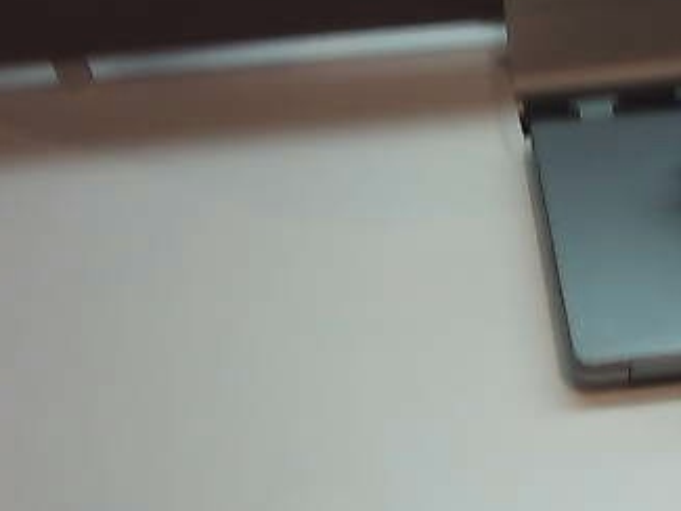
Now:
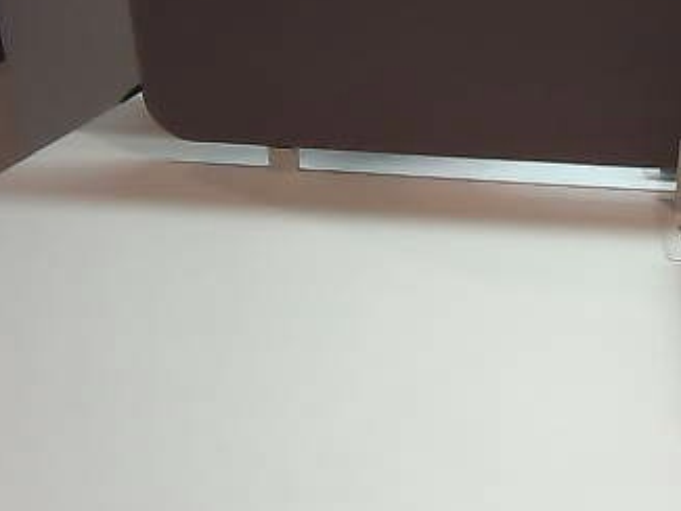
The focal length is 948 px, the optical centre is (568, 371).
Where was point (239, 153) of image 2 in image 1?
[22, 73]
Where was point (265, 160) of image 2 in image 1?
[52, 77]
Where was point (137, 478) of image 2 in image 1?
out of view
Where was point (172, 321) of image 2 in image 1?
out of view
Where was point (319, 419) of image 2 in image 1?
[162, 454]
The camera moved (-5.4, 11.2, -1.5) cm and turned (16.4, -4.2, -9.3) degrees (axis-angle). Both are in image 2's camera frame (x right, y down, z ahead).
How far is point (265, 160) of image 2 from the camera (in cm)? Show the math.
Same point in image 1: (52, 77)
Lens distortion: small
Corrected for the turn = (52, 77) rotated by (-16.4, 4.2, 9.3) degrees = (192, 295)
Parallax in y = 295 - 160 = 135 px
Pixels from centre = 295 - 371 = -76 px
Depth = (focal length * move down - pixels from centre * move ahead) / parallax = (948 * 11.2 - (-76) * (-1.5)) / 135 = (10617.6 - 114) / 135 = 10503.6 / 135 = 77.8 cm
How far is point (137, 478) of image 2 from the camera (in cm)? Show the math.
Same point in image 1: out of view, so can't triangulate
Depth by eye ~ 39.8 cm
